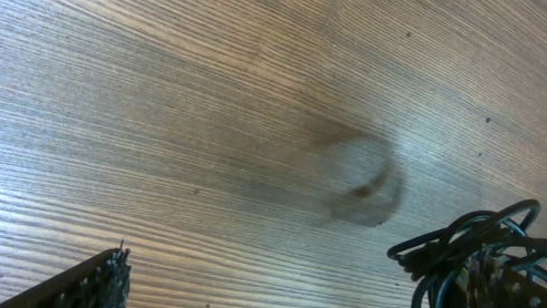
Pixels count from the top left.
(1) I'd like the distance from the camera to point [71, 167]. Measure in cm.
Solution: Approximately 24.3 cm.
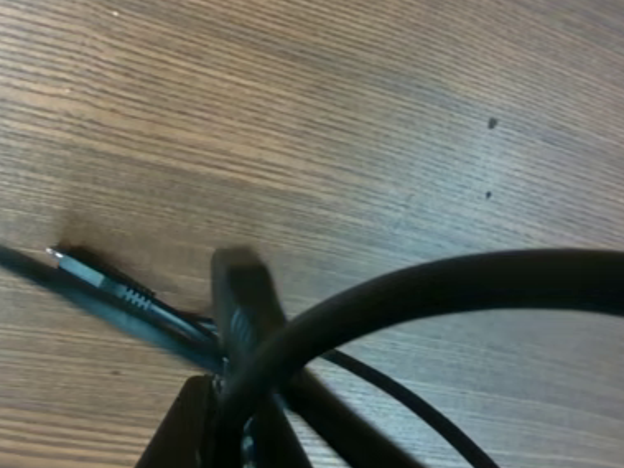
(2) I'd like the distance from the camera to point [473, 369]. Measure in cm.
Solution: Approximately 30.2 cm.
